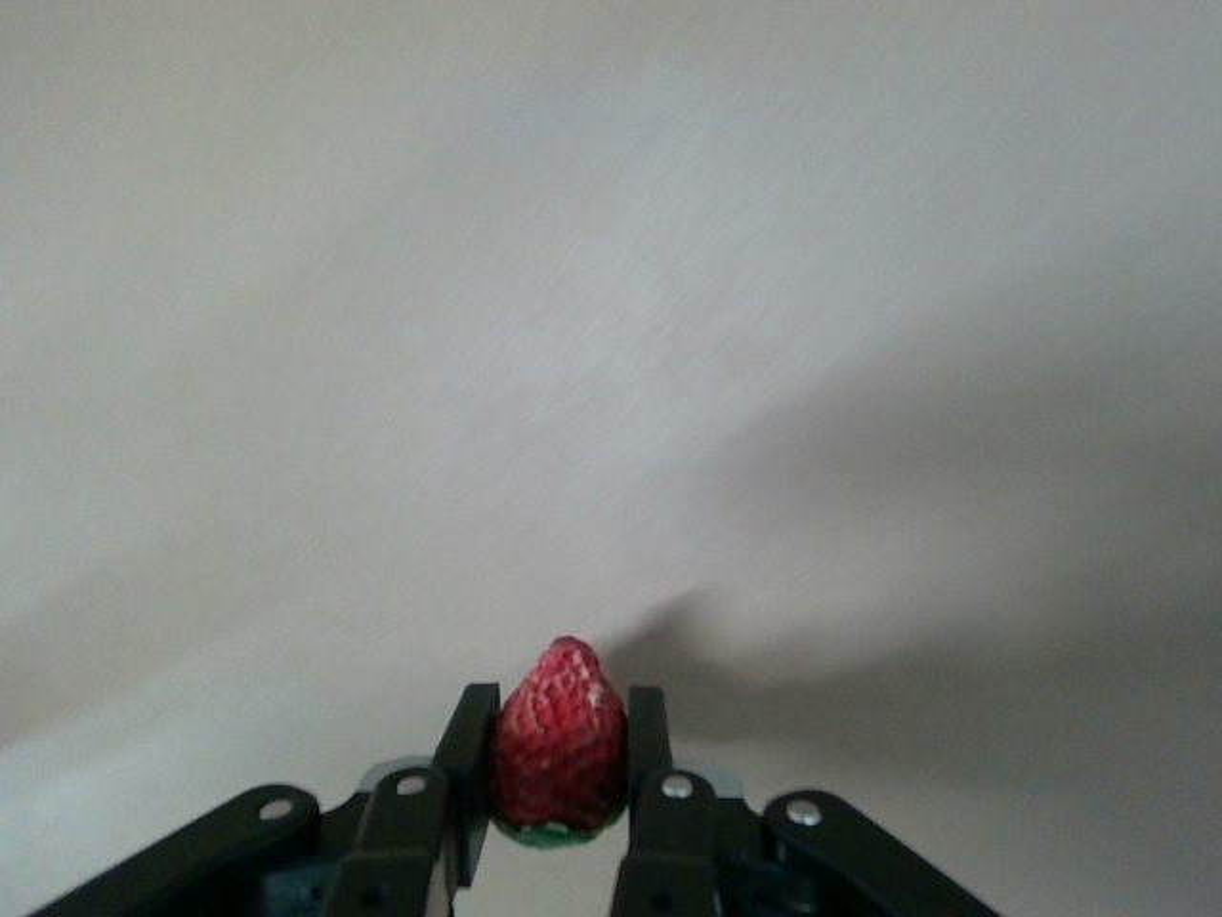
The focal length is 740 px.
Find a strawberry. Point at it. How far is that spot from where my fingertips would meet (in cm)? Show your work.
Where the fingertips would meet: pixel (567, 730), depth ≈ 16.4 cm
Strawberry: pixel (558, 759), depth ≈ 12.9 cm
Ahead = object depth - fingertip depth = 12.9 - 16.4 = -3.5 cm
Right of the fingertips ≈ 0.1 cm
Down from the fingertips ≈ -0.8 cm
Distance = √(ahead² + right² + down²) = √((-3.5)² + 0.1² + (-0.8)²) = 3.6 cm
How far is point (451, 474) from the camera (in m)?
0.187
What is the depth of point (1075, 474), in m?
0.144
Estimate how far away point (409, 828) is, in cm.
10.7
